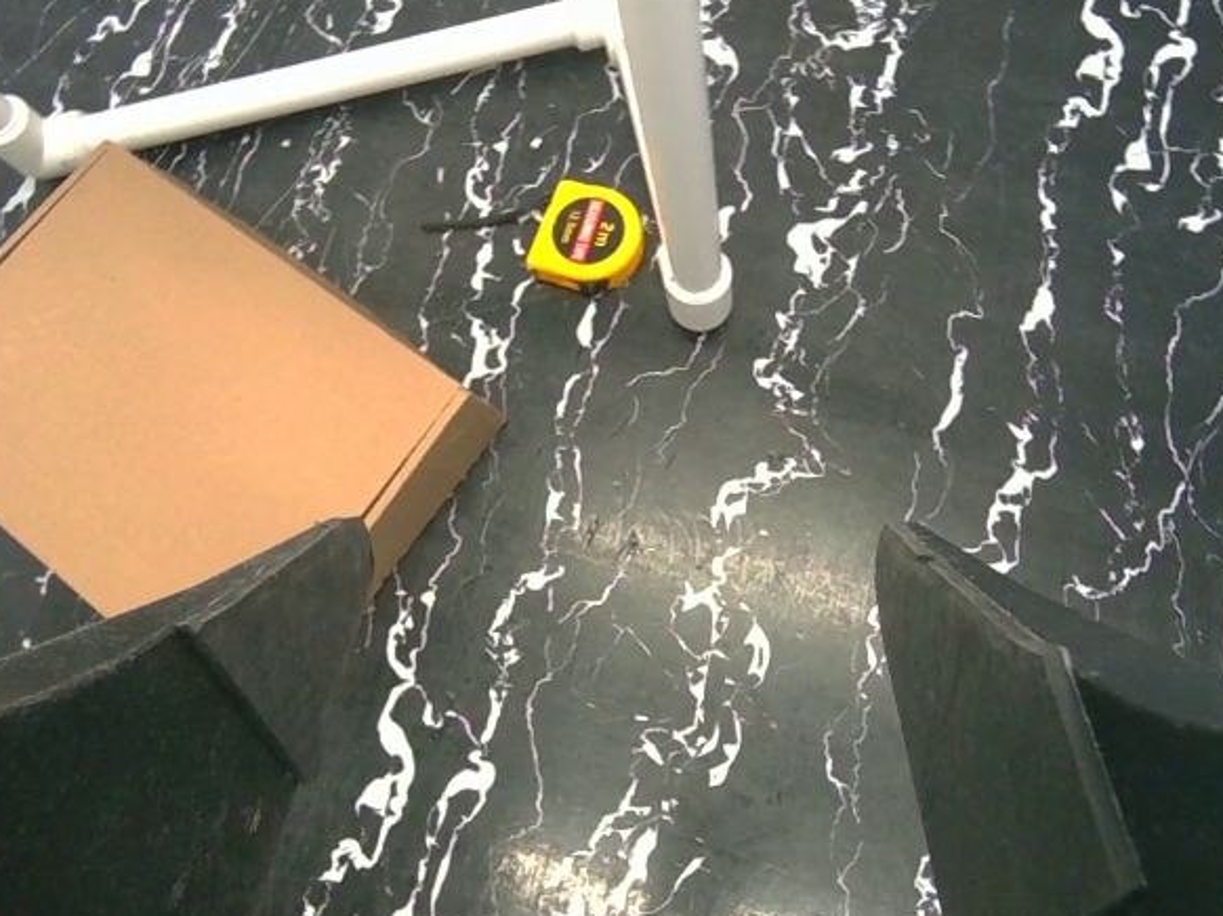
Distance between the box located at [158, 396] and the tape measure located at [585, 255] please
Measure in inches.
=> The direct distance between the box located at [158, 396] and the tape measure located at [585, 255] works out to 8.9 inches.
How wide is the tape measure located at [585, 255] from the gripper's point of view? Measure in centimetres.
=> The tape measure located at [585, 255] has a width of 6.0 centimetres.
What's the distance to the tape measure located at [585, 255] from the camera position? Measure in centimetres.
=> In camera coordinates, the tape measure located at [585, 255] has a depth of 49.2 centimetres.
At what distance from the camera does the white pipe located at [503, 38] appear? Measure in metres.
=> The distance from the camera to the white pipe located at [503, 38] is 0.531 metres.
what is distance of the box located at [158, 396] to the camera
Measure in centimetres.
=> From where the picture was taken, the box located at [158, 396] is about 44.5 centimetres away.
